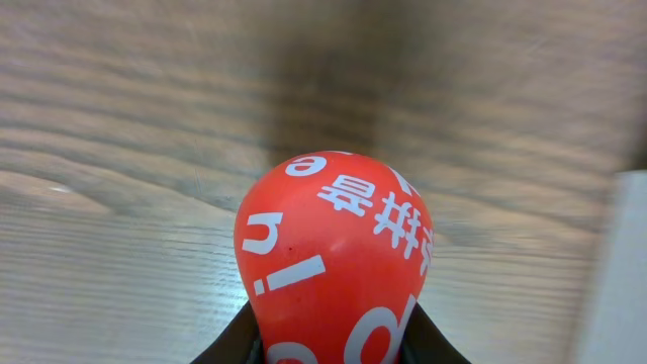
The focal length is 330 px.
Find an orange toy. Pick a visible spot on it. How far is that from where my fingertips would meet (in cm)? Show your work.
Where the fingertips would meet: at (323, 299), depth ~ 9.5 cm
Orange toy: at (334, 233), depth ~ 6.5 cm
Ahead = object depth - fingertip depth = 6.5 - 9.5 = -3.0 cm
Right of the fingertips ~ 0.2 cm
Down from the fingertips ~ -2.4 cm
Straight-line distance = sqrt(ahead**2 + right**2 + down**2) = sqrt((-3.0)**2 + 0.2**2 + (-2.4)**2) = 3.8 cm
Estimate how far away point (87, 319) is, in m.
0.161
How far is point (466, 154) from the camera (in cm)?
15.3
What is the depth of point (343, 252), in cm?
6.4
